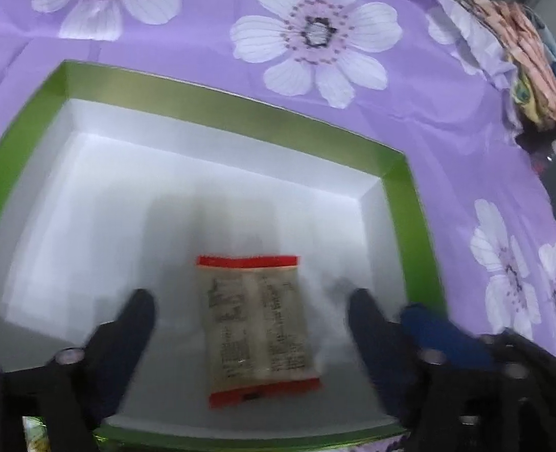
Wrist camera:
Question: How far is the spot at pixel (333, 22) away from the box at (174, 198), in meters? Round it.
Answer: 0.33 m

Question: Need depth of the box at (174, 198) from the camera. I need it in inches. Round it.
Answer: 8 in

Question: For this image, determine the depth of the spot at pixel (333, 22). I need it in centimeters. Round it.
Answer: 36 cm

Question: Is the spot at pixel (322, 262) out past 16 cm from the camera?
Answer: yep

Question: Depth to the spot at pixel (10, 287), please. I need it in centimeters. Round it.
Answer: 14 cm

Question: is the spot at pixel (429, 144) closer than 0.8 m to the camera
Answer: yep

